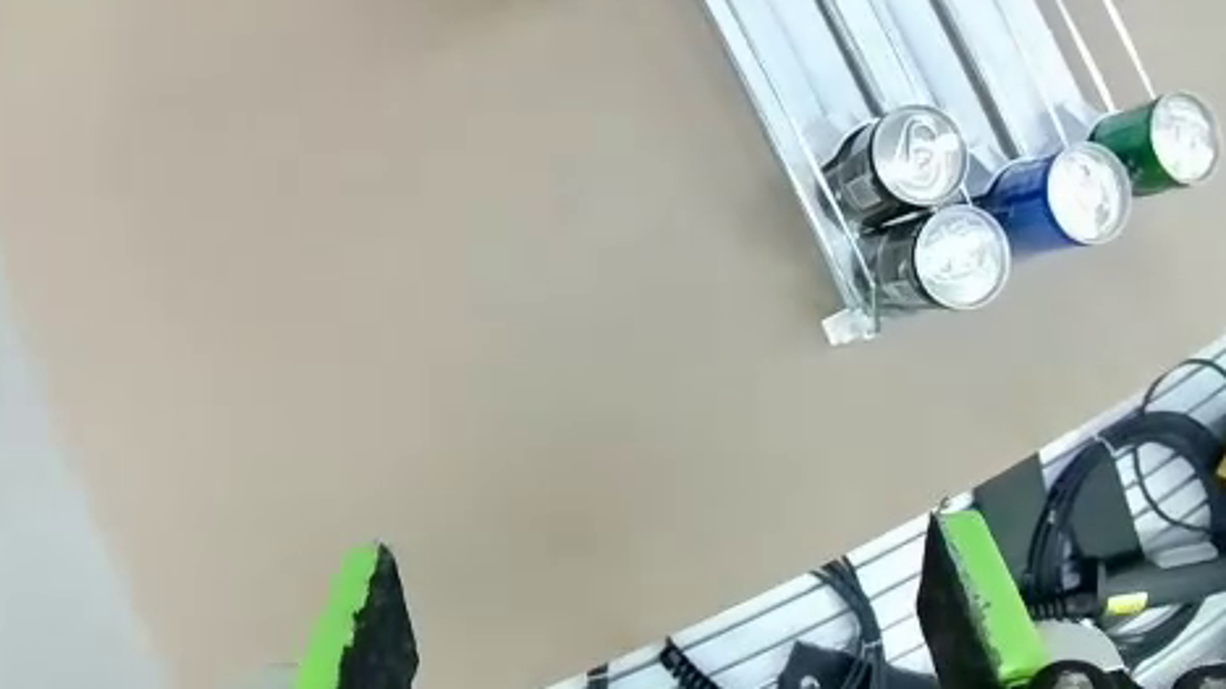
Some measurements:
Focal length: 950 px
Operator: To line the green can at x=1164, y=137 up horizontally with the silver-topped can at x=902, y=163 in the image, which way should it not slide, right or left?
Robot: right
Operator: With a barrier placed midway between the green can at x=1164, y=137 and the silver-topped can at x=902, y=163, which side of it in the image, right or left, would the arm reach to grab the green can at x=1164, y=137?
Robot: right
